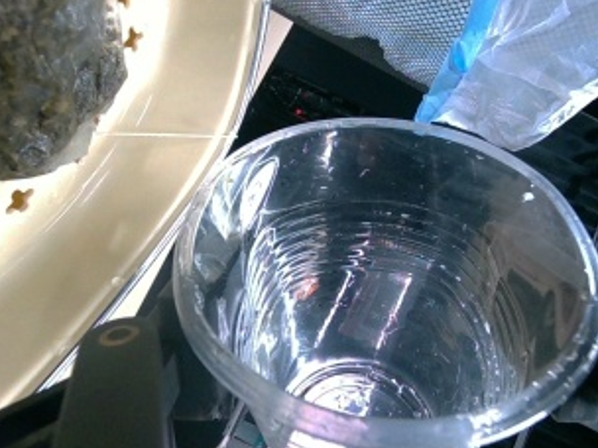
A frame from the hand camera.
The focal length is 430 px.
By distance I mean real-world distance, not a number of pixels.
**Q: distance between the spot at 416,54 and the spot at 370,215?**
Approx. 19.4 centimetres.

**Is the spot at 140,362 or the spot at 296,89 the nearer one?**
The spot at 140,362.

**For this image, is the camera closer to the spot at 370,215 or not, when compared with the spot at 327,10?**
Yes.

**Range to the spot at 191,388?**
Approx. 7.9 centimetres.

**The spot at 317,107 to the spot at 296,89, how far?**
Approx. 13.3 centimetres.

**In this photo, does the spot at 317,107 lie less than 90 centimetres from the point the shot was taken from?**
No.

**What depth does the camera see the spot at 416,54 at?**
Approx. 29.2 centimetres.

